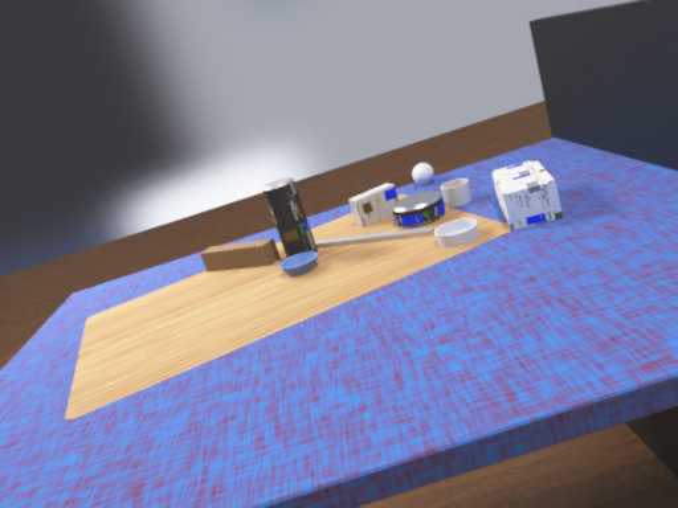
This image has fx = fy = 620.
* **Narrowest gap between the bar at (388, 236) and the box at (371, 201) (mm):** 62
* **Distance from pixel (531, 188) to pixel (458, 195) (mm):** 208
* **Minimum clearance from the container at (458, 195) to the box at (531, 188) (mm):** 64
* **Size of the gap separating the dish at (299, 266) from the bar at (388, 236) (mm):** 59
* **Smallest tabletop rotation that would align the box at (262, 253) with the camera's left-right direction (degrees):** 29
